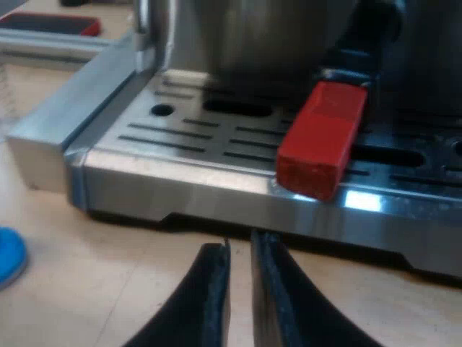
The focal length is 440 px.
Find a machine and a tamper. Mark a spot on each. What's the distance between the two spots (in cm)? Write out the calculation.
Machine: pixel (180, 184), depth ≈ 28.9 cm
Tamper: pixel (9, 254), depth ≈ 29.2 cm
Offset across the image ≈ 12.1 cm
Depth offset = 29.2 − 28.9 = 0.3 cm
Straight-line distance = √(offset across the image² + depth offset²) = √(12.1² + 0.3²) = 12.1 cm
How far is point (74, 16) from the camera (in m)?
0.615
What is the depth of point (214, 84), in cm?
37.5
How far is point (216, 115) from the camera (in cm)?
34.0
